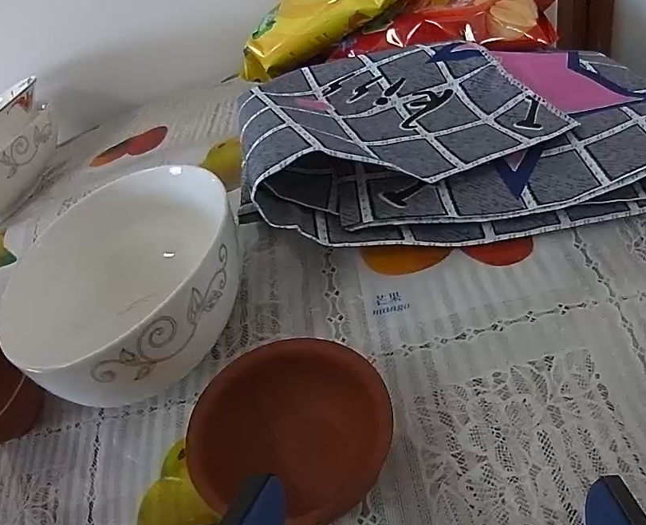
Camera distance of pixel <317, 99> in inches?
12.2 inches

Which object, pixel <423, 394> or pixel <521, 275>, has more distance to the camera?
Pixel <521, 275>

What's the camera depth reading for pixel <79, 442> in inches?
8.1 inches

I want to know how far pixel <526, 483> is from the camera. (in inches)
5.6 inches

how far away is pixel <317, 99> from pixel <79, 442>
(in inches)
9.5 inches

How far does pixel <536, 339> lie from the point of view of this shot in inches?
7.2 inches

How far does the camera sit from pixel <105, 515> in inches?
6.8 inches

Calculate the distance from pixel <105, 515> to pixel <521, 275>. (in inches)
8.4 inches

